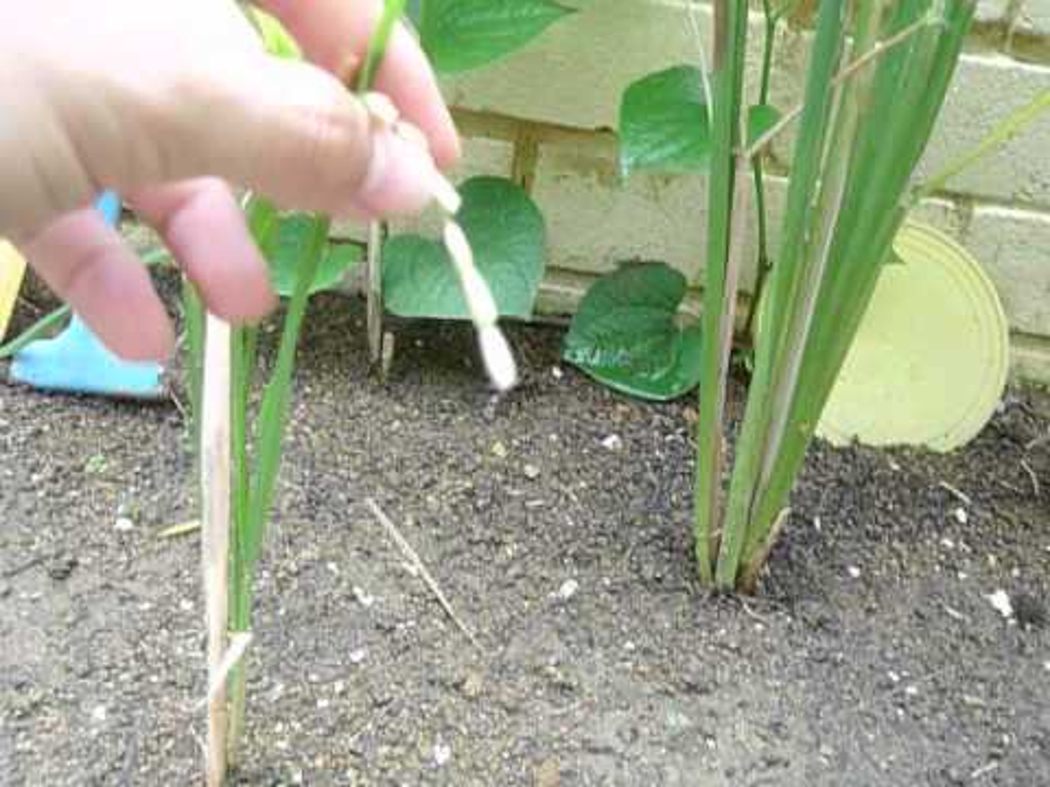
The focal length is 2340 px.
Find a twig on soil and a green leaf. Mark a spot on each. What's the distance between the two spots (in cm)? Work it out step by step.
Twig on soil: pixel (421, 569), depth ≈ 76.3 cm
Green leaf: pixel (493, 248), depth ≈ 83.2 cm
Difference across the image ≈ 11.2 cm
Depth difference = 83.2 − 76.3 = 6.9 cm
Distance = √(difference across the image² + depth difference²) = √(11.2² + 6.9²) = 13.2 cm
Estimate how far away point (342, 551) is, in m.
0.765
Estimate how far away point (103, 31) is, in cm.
50.0
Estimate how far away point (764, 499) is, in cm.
74.3
